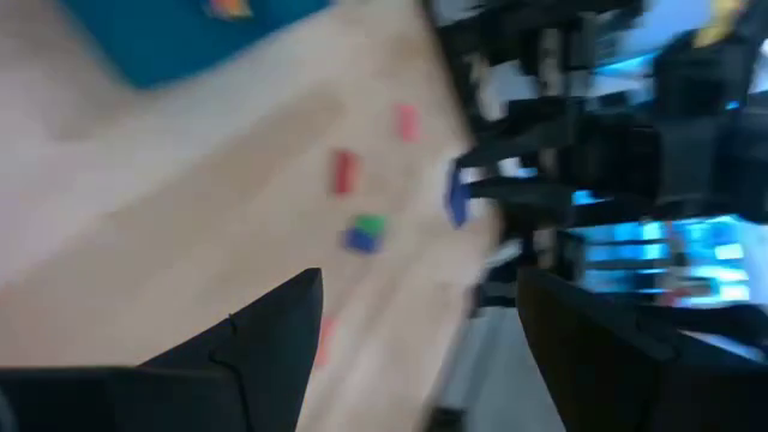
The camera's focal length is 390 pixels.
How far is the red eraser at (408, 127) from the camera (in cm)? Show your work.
Actual size ≈ 5.1 cm
Edges: (408, 105), (408, 141)
Size in pixels = 141 − 105 = 36 px
Depth = focal length × actual size ÷ size in pixels = 390 × 5.1 ÷ 36 = 55.2 cm
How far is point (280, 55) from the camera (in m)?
0.362
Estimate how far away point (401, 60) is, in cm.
53.2
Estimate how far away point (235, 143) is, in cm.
31.9
